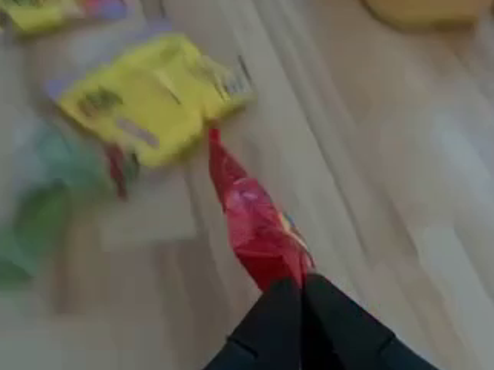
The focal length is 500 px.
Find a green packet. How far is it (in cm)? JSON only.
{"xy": [82, 171], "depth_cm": 20.7}
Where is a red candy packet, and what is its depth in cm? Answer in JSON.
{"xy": [269, 246], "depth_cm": 11.7}
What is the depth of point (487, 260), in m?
0.23
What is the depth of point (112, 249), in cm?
21.1
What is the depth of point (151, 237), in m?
0.22
